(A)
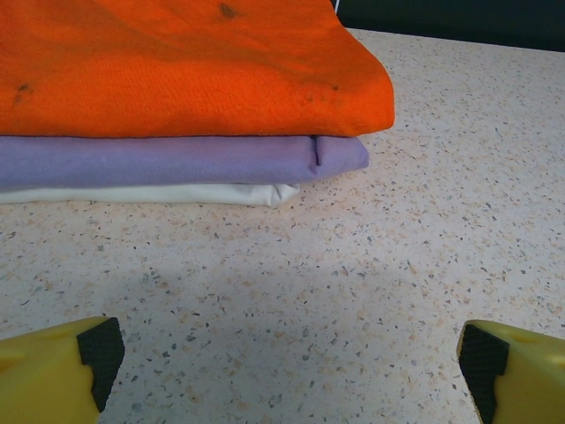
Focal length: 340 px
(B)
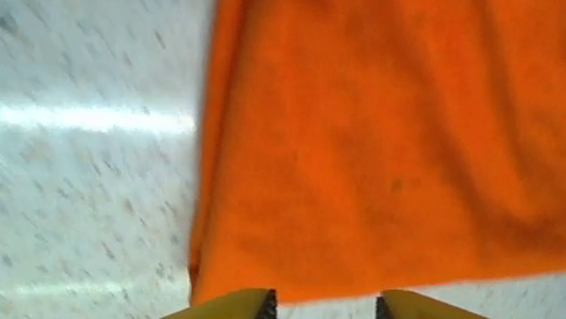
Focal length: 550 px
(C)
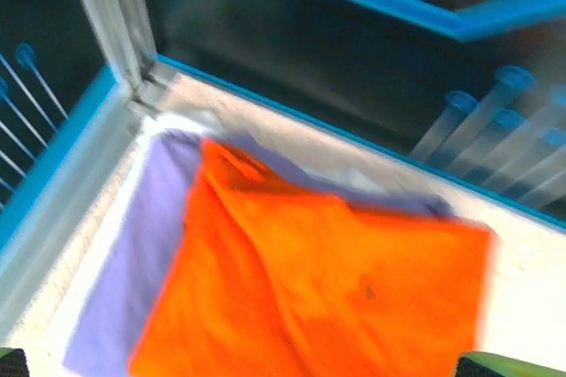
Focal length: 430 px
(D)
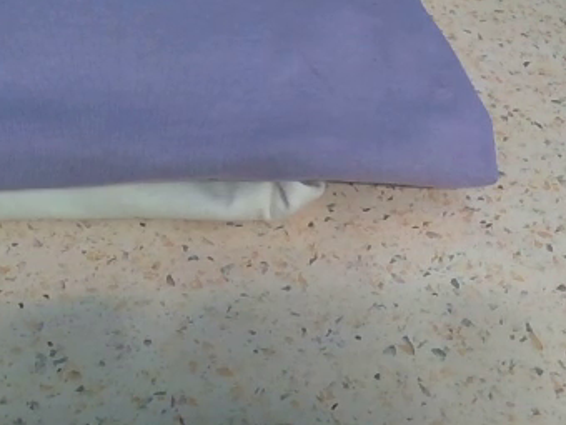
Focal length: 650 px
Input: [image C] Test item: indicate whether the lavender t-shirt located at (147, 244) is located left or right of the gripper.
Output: left
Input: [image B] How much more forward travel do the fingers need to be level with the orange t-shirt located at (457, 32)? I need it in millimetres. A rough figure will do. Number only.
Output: 110
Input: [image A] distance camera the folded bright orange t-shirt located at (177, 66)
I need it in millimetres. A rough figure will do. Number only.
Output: 171
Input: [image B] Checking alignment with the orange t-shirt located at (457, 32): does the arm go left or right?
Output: right
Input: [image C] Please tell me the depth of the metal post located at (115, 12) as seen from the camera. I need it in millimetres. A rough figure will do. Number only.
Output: 405
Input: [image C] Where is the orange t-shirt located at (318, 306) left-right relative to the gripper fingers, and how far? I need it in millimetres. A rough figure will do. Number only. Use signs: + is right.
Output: 60
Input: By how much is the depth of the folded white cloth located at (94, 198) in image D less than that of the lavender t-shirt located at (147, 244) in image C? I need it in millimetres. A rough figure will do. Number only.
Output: 161
